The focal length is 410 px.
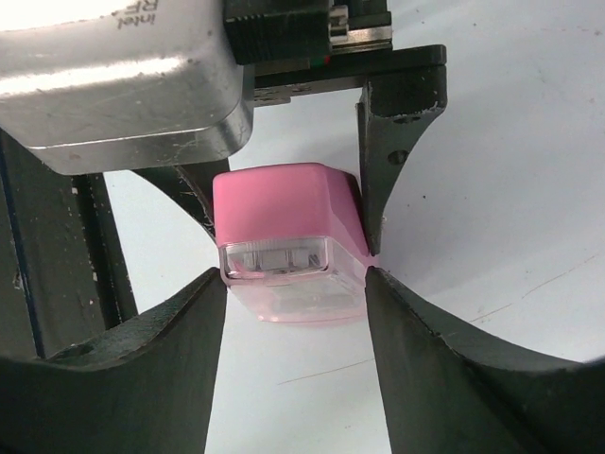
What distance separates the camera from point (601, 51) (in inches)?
13.04

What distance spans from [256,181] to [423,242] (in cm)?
22.0

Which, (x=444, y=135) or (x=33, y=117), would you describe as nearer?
(x=33, y=117)

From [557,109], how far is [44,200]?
43.4 cm

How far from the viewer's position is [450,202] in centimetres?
32.3

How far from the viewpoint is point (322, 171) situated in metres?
0.133

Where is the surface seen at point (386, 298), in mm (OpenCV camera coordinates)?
(24, 20, 117)

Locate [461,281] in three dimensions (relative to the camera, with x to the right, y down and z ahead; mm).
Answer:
(123, 42, 315)

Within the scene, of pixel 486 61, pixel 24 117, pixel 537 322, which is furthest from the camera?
pixel 486 61

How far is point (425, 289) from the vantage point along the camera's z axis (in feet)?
1.037

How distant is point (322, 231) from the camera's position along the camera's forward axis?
12.9 centimetres

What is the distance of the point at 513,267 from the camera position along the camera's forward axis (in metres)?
0.314

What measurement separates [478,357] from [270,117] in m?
0.302

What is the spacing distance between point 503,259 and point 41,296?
0.376 metres

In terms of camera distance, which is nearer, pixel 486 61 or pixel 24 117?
pixel 24 117

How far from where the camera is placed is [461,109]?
33.3 centimetres

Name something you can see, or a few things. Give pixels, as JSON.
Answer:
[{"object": "clear cover", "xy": [276, 258]}]

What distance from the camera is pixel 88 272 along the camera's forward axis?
1.101 feet
